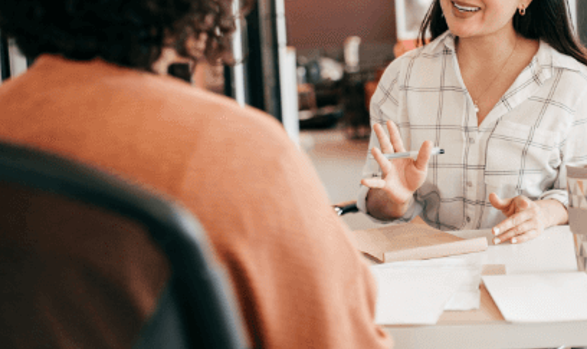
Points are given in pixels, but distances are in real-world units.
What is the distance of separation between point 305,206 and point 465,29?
1361 mm

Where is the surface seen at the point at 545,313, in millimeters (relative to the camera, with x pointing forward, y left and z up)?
(1176, -342, -190)

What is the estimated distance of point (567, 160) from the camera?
2022mm

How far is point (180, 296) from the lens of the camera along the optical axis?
1.99 ft

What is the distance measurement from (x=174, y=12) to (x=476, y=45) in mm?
1383

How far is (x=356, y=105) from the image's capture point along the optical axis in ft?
34.9

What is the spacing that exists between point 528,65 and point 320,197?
134 centimetres

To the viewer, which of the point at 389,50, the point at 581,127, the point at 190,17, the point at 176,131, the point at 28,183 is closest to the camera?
the point at 28,183

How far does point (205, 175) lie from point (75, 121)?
12 cm

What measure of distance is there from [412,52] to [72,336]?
171cm

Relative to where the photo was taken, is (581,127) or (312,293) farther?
(581,127)

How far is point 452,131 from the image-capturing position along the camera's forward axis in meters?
2.10

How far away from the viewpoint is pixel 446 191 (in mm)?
2092

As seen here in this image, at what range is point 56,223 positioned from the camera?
0.64 metres

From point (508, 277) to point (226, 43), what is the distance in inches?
23.0

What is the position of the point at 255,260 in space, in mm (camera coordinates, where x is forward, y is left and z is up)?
(799, 33, -77)

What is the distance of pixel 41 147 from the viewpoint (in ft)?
2.60

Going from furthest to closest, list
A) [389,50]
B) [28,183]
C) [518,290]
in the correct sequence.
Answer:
[389,50], [518,290], [28,183]

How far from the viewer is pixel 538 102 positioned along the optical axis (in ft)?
6.61

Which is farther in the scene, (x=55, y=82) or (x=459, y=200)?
(x=459, y=200)

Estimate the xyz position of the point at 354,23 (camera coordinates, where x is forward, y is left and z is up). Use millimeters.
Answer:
(14024, -971, 2388)

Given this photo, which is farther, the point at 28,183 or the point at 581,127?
the point at 581,127

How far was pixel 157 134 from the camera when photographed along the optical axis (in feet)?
2.56
